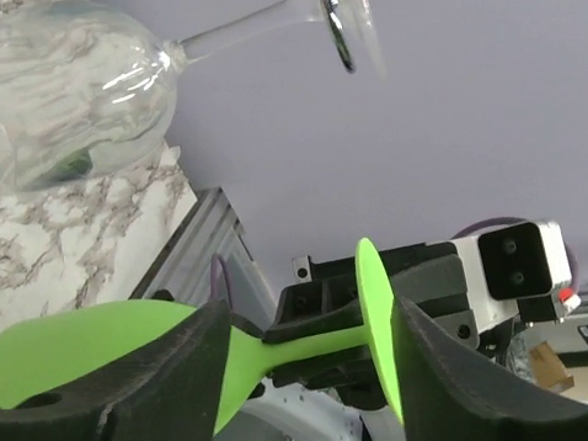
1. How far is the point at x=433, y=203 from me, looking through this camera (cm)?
It's roughly 67.0 cm from the lens.
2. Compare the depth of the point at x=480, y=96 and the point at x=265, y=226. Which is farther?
The point at x=265, y=226 is farther.
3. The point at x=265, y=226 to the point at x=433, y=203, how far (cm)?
I'd say 26.3 cm.
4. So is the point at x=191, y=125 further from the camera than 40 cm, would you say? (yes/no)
Yes
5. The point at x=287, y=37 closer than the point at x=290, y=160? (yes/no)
Yes
